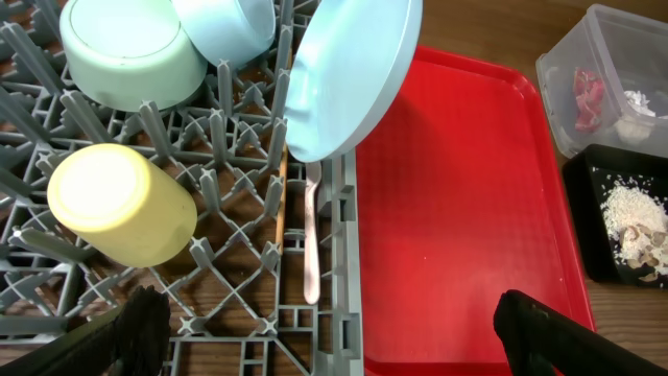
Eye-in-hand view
### From where this photo was taken, how far away is the yellow cup at (119, 204)? Reply in plain English.
197mm, roughly.

### Under 400mm from the camera, the wooden chopsticks at (281, 218)?
yep

### Compute the depth of the white fork at (311, 245) in camera coordinates. Reply in plain English.
About 315mm from the camera.

### Is pixel (100, 310) further back in the scene than pixel (293, 111)?
nope

### Less than 200mm from the camera: is that where pixel (428, 255) is?
nope

### How far back from the lens is pixel (168, 212)? Reply in plain English.
Somewhere near 232mm.

